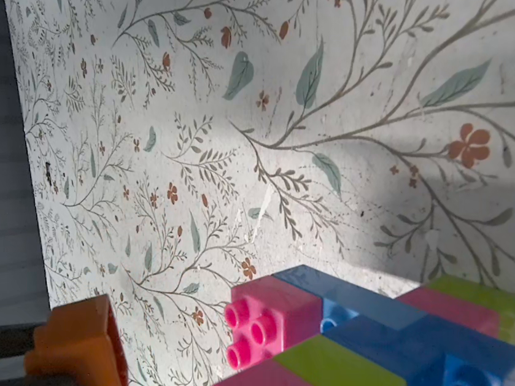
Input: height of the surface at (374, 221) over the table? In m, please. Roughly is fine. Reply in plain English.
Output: The surface at (374, 221) is 0.00 m above the table.
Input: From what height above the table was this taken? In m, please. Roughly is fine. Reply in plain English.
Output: The lens's height over the table is 0.16 m.
